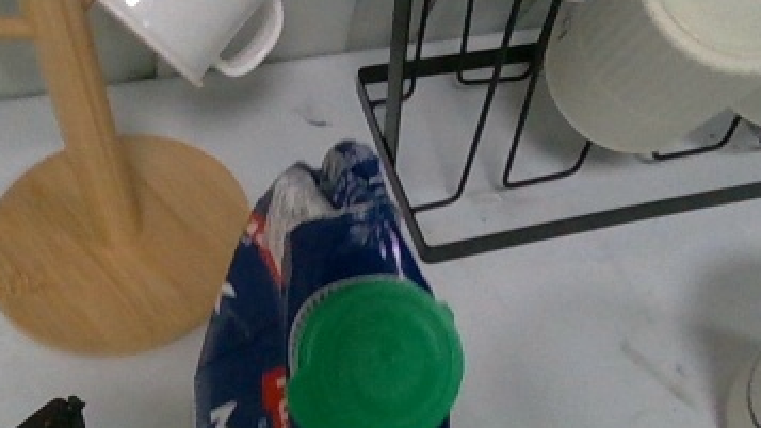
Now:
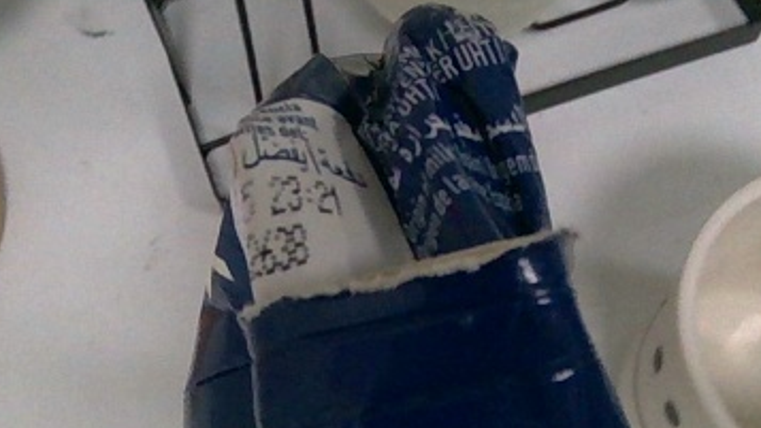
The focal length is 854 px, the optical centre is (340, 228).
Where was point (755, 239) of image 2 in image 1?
out of view
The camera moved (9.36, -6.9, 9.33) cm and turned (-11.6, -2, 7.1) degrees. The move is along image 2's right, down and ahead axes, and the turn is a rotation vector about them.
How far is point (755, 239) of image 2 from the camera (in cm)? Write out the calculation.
Match in image 1: out of view, so can't triangulate
Estimated depth ≈ 23.6 cm
